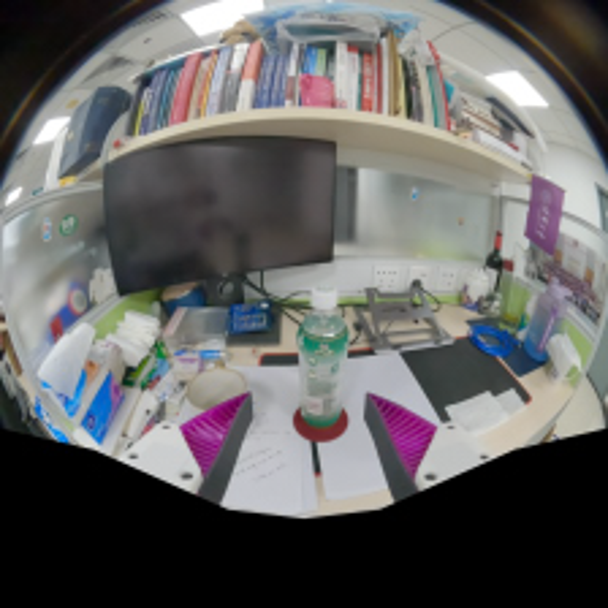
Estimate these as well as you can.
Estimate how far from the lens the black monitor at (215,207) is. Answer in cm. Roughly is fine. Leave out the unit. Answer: 46
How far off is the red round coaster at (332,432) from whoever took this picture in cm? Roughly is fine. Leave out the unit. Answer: 32
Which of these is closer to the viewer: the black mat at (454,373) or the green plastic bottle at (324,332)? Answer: green plastic bottle
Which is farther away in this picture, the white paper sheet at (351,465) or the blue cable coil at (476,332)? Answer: blue cable coil
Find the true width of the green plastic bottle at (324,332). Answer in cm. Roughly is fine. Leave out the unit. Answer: 5
